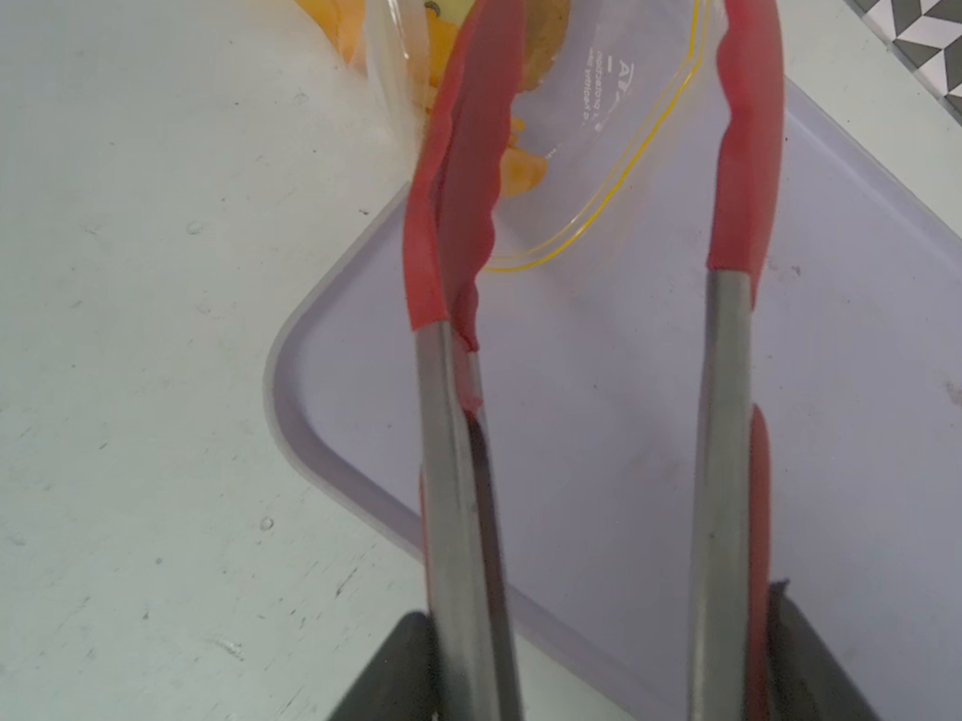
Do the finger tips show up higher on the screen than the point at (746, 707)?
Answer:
yes
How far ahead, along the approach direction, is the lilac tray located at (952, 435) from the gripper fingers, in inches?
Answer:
7.8 inches
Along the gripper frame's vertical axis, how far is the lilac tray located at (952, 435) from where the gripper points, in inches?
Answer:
5.0 inches down
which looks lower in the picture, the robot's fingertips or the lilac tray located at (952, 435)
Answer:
the robot's fingertips
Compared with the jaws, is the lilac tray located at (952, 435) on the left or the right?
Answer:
right
